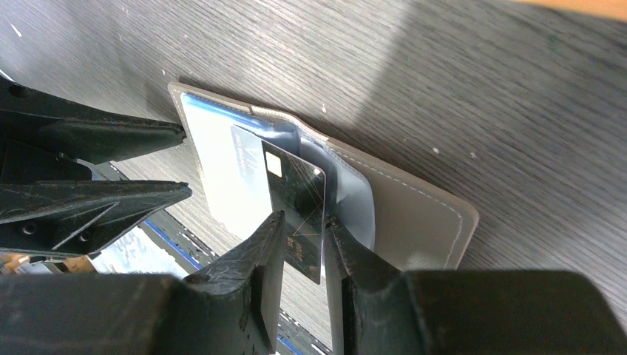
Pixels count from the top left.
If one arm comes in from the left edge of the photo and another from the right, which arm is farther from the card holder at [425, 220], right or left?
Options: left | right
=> left
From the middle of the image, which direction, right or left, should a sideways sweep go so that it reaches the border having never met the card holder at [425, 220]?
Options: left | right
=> left
